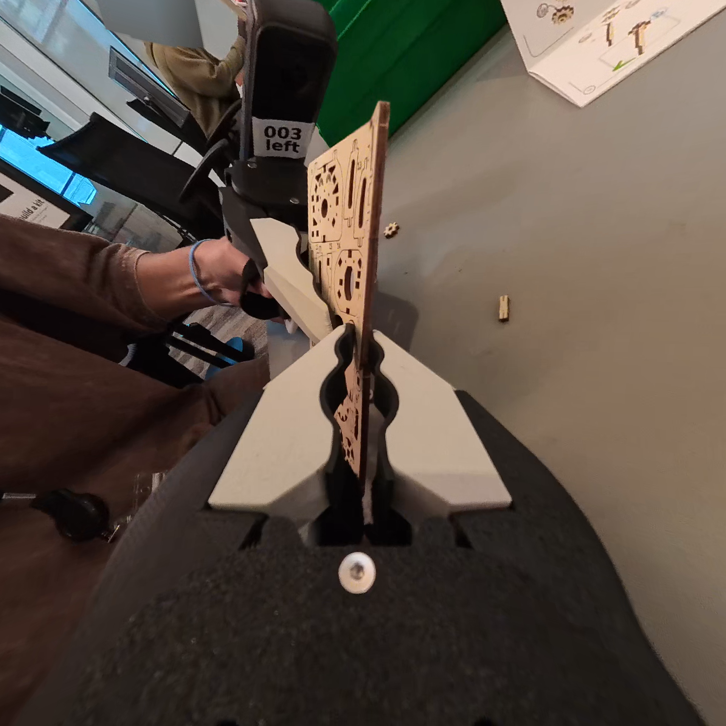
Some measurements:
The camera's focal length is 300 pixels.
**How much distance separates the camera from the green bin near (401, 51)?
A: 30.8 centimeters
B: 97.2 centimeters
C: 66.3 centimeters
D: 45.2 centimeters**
A

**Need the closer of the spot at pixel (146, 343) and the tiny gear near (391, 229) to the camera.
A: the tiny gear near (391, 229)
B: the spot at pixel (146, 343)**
A

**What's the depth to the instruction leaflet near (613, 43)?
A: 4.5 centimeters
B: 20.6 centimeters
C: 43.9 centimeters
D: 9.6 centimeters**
B

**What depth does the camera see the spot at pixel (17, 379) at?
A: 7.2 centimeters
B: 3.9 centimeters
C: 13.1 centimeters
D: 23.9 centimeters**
D

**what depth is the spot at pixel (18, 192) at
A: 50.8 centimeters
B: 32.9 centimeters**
A

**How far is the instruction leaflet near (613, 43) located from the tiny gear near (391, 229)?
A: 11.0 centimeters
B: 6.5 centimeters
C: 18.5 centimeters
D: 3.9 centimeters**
C

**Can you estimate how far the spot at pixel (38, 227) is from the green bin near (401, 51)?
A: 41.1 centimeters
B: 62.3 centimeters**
A

